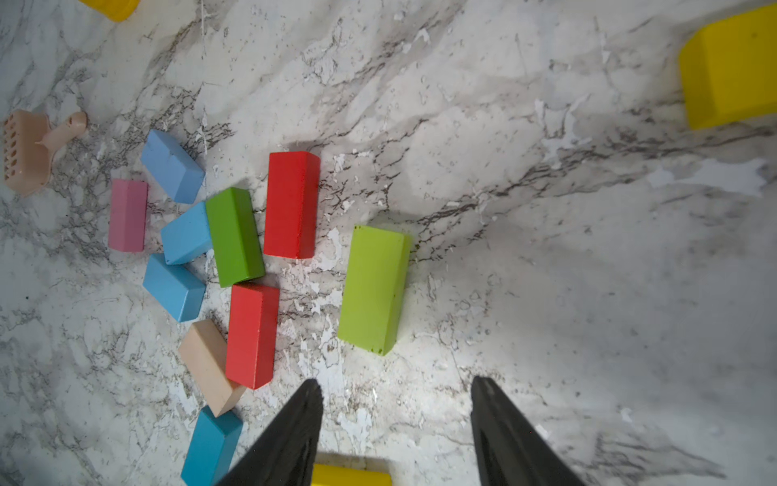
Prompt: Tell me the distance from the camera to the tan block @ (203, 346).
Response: 19.8cm

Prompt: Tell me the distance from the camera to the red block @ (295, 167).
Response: 16.4cm

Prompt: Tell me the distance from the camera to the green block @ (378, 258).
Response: 14.0cm

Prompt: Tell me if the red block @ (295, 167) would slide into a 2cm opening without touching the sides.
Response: No

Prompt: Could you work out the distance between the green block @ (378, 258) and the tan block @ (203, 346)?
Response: 15.6cm

